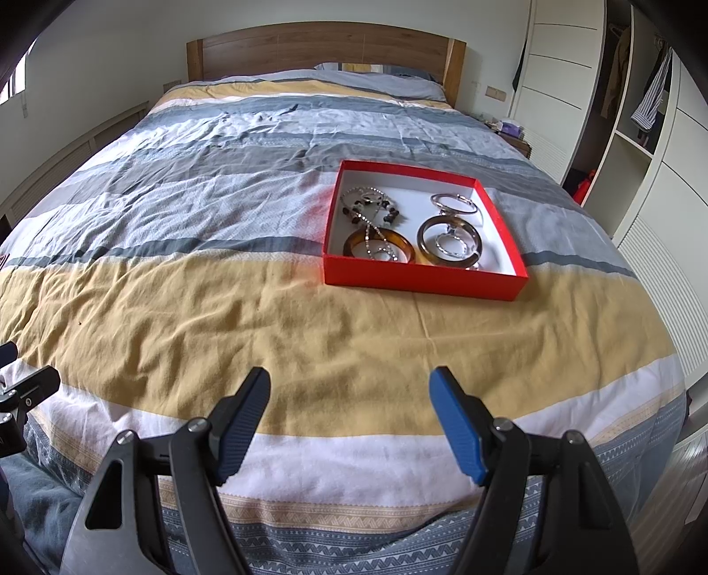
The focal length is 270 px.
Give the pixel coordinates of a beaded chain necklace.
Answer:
(369,205)

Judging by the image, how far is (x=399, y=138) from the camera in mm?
581

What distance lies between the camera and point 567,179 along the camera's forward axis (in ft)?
3.586

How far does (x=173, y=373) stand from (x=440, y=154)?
0.625 metres

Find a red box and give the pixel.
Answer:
(420, 279)

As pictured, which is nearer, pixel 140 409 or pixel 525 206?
pixel 140 409

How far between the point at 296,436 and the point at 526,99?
2235 mm

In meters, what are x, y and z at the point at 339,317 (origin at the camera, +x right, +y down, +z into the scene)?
(-0.009, 0.017, 0.230)

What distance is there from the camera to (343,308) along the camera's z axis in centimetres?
23.7

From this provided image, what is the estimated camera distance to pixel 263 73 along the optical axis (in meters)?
1.238

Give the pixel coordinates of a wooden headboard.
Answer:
[327,48]

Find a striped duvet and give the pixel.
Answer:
(221, 309)

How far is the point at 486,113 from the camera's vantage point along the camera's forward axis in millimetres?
1487

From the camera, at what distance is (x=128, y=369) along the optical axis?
0.163 metres

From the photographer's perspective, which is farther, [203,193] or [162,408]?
[203,193]

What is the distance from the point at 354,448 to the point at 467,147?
2.526ft

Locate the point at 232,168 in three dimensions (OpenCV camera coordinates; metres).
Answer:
(-0.207, -0.226, 0.406)

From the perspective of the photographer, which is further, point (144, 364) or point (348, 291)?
point (348, 291)

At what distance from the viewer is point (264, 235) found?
0.292 m

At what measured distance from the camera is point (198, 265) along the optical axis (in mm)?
249

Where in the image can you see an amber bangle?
(352, 243)

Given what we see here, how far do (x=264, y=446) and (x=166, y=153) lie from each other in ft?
2.285
